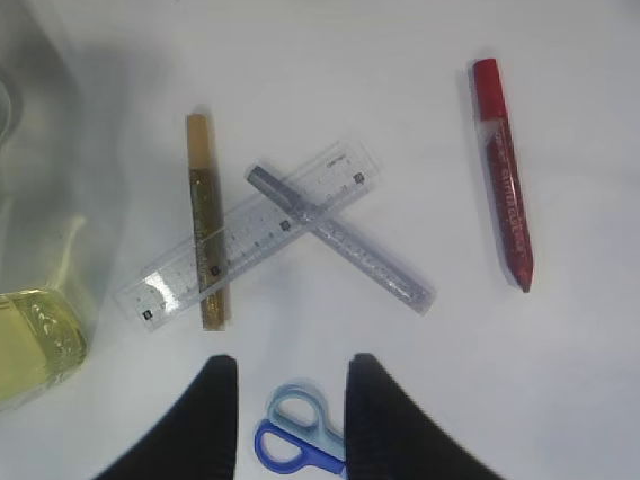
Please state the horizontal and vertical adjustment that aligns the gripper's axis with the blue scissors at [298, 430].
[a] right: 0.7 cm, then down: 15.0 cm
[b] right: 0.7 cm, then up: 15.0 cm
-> a
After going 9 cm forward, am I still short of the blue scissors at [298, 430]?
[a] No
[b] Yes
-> b
